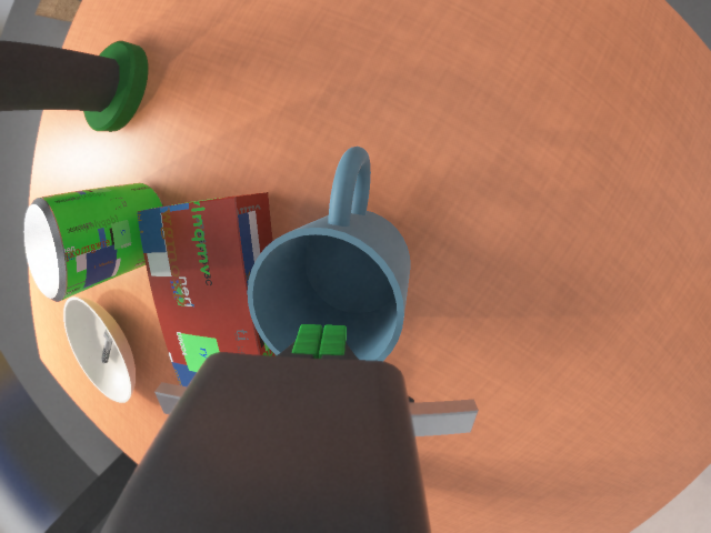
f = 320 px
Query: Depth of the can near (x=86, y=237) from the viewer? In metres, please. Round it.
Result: The camera is 0.15 metres from the can near (x=86, y=237).
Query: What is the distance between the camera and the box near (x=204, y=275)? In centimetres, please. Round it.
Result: 19 centimetres or so.
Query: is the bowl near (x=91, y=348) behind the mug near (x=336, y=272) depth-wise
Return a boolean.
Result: true
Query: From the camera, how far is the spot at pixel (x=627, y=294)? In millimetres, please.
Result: The spot at pixel (x=627, y=294) sits about 174 millimetres away.
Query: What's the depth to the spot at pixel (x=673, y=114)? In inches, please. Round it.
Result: Looks like 5 inches.
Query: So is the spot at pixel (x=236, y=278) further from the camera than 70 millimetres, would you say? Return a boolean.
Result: true
